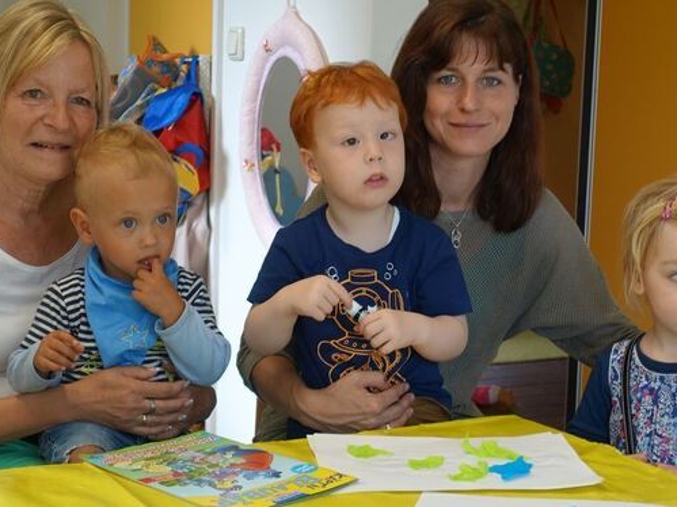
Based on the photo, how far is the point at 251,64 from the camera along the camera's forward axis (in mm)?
3971

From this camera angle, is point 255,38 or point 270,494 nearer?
point 270,494

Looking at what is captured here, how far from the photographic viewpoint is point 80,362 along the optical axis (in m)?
1.73

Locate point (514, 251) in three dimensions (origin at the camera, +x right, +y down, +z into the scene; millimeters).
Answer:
(335, -4, 2106)

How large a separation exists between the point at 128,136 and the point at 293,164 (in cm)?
190

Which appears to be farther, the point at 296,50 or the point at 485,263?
the point at 296,50

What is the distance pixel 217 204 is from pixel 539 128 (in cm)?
252

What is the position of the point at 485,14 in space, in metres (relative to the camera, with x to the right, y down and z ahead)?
(0.27, -0.44, 2.01)

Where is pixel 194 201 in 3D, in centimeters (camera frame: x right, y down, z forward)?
(-59, -21, 451)

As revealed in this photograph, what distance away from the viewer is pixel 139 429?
169cm

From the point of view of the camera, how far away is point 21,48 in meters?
1.76

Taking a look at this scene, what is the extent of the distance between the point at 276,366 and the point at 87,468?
0.60 metres

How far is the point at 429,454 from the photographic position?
1.39 metres

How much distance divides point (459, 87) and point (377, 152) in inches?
15.9

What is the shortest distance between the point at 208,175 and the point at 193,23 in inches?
29.7

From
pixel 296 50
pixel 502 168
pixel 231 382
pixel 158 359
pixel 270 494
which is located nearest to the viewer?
pixel 270 494

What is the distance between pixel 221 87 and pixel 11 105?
270 cm

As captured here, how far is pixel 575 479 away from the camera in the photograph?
131 cm

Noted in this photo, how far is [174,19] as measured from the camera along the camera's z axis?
17.0 feet

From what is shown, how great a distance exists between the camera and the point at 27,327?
5.94 feet

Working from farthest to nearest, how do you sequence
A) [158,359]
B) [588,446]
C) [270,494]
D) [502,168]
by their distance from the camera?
[502,168]
[158,359]
[588,446]
[270,494]

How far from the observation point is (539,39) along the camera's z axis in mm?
4058
